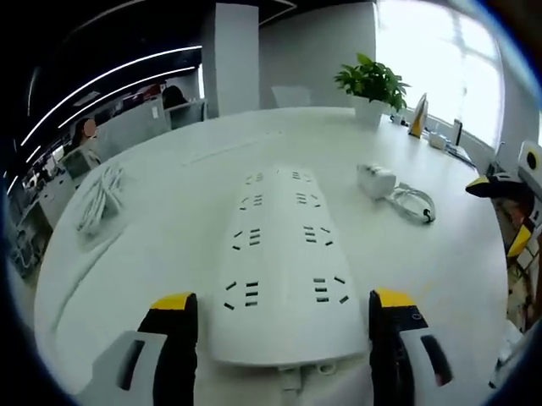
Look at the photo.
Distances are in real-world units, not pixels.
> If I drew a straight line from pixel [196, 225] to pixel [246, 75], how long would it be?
279.3 cm.
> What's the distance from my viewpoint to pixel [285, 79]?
248.5 cm.
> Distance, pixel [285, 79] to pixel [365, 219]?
323.9 cm.
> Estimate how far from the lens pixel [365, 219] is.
18.8 cm.
